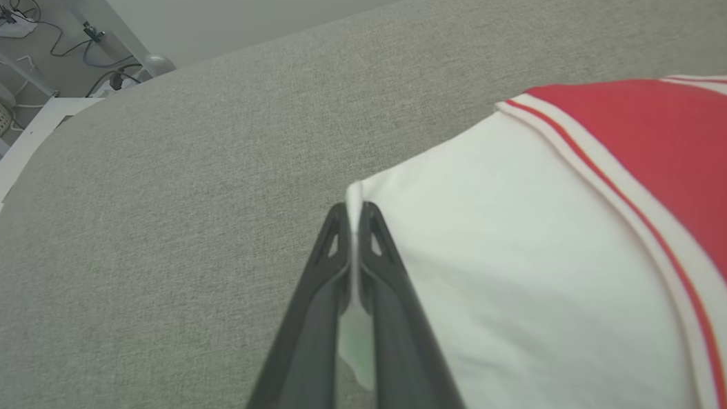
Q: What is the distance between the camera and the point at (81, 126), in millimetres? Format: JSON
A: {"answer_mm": 275}
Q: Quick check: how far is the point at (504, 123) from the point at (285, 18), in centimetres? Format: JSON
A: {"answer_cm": 41.1}
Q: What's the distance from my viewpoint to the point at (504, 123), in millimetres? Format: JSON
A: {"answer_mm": 181}
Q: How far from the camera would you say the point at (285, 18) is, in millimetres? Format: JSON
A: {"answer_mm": 470}
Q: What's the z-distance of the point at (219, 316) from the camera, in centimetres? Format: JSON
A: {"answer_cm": 16.3}
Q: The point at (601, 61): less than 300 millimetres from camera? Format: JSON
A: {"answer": true}
